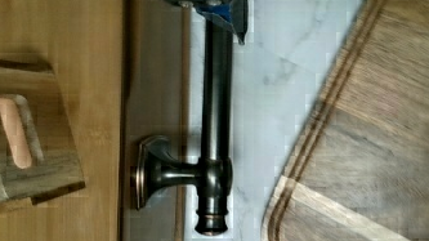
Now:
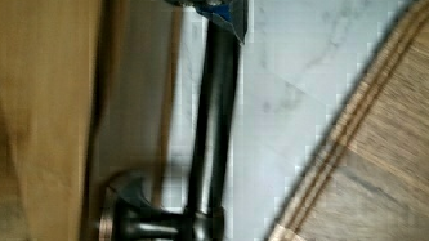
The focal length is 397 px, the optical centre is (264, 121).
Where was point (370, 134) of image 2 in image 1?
[352, 92]
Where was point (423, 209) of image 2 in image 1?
[403, 152]
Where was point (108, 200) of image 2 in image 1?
[141, 156]
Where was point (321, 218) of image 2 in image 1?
[317, 167]
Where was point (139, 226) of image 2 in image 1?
[165, 174]
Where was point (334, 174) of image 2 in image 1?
[325, 129]
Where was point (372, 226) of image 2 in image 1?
[361, 170]
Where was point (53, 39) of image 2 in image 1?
[89, 33]
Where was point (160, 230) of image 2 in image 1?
[182, 176]
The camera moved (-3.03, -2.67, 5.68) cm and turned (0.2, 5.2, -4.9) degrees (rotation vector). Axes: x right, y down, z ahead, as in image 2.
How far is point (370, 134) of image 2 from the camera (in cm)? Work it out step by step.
In image 1: (352, 92)
Lens distortion: small
Without the rotation = (352, 92) rotated by (-0.2, -5.2, 4.9) degrees = (317, 100)
Shift in x = 317 - 370 = -53 px
Pixels from centre = 317 - 264 = 53 px
Depth = (focal length * move right - pixels from centre * move ahead) / shift = (397 * (-3.03) - 53 * 5.68) / (-53) = (-1202.91 - 301.04) / (-53) = -1503.95 / (-53) = 28.4 cm
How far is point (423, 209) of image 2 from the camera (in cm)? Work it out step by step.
In image 1: (403, 152)
Lens distortion: small
Without the rotation = (403, 152) rotated by (-0.2, -5.2, 4.9) degrees = (361, 162)
Shift in x = 361 - 423 = -62 px
Pixels from centre = 361 - 264 = 97 px
Depth = (focal length * move right - pixels from centre * move ahead) / shift = (397 * (-3.03) - 97 * 5.68) / (-62) = (-1202.91 - 550.96) / (-62) = -1753.87 / (-62) = 28.3 cm
